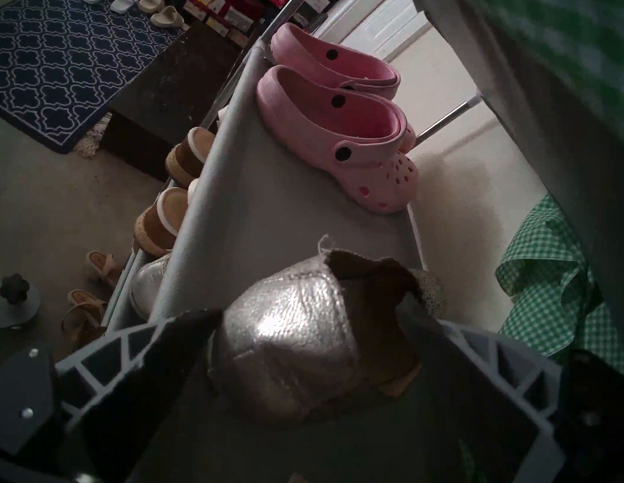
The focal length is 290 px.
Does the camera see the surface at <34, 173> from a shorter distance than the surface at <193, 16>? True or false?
True
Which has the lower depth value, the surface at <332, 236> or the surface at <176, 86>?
The surface at <332, 236>
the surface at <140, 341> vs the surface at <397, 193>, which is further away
The surface at <397, 193>
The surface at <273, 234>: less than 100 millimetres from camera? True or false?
False
